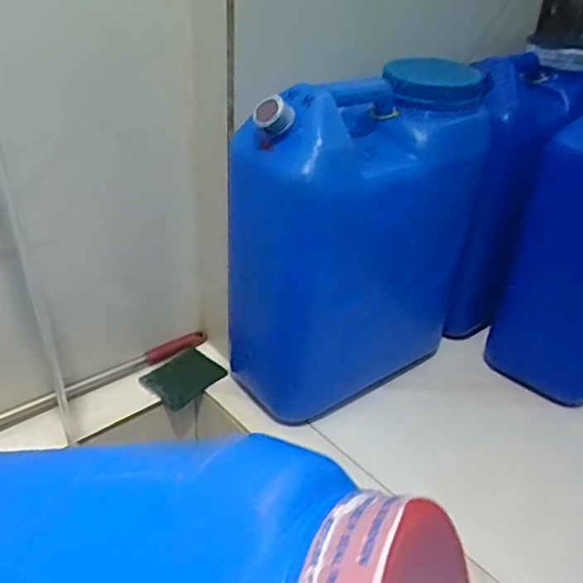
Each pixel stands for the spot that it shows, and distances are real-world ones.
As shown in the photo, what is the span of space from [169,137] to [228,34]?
163 millimetres

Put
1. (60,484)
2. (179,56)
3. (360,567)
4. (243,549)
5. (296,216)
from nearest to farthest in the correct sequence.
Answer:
(360,567), (243,549), (60,484), (296,216), (179,56)

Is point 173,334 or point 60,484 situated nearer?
point 60,484

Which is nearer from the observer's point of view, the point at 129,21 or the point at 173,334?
the point at 129,21

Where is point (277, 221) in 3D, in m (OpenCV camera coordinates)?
(-0.016, -0.078, 0.655)

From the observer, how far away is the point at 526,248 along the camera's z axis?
1075mm

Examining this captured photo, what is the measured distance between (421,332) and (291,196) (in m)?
0.32

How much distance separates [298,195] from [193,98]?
0.22 m

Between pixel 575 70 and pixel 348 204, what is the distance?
47.9 cm

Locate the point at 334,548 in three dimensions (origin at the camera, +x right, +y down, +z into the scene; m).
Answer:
(0.015, 0.088, 0.201)

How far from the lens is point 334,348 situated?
0.70m

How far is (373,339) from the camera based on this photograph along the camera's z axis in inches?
28.83

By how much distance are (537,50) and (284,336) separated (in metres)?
0.61

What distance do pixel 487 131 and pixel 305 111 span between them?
0.26 metres

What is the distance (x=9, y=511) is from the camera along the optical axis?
0.962ft

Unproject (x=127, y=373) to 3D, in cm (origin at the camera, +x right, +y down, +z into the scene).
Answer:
(-23.7, 11.8, 85.0)

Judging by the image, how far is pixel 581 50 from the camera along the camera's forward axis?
3.082 feet

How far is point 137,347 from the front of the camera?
0.85 metres

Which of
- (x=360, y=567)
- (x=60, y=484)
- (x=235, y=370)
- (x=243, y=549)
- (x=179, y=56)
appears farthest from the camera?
(x=235, y=370)

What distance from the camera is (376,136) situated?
694mm

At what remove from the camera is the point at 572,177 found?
2.783 feet

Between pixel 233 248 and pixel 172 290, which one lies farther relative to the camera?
pixel 172 290

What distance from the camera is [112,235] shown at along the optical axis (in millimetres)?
801
